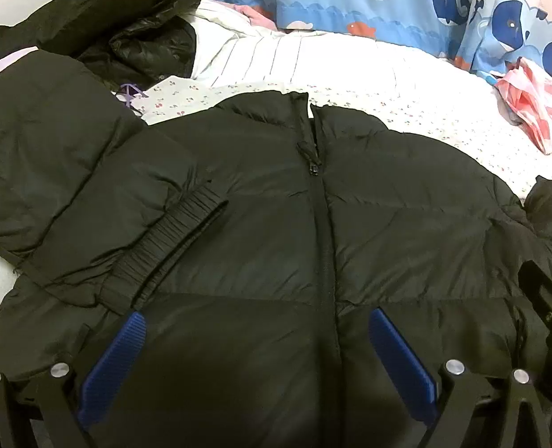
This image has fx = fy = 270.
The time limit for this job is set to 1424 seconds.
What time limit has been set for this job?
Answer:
1424 seconds
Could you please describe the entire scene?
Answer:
A black quilted jacket with a central zip lies spread over a white sheet with a small pattern, and one of its sleeves is folded across the front. Blue printed fabric is visible along the top, and a pink-and-red cloth lies near the right edge. Dark gripper parts with blue pads extend into the lower part of the view.
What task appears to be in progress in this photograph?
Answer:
Folding or arranging a garment
Give me the depth of pixel (44,313). (Unit: centimeters) Digits only.
Answer:
13.0
how far away is the black puffer jacket at (300,227) from the camera in this shot
(Unit: centimeters) Digits only.
Answer:
22.6
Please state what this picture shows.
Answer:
The picture shows a black puffer jacket laid out on a light patterned sheet, with dark gripper parts bearing blue pads at the lower edge.
Using depth, how far is pixel (465,90) from the black puffer jacket at (300,227)? (Unit: centimeters) Digits only.
Answer:
79.1
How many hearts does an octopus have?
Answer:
Three hearts
Pixel (405,89) further away than pixel (333,404)?
Answer:
Yes
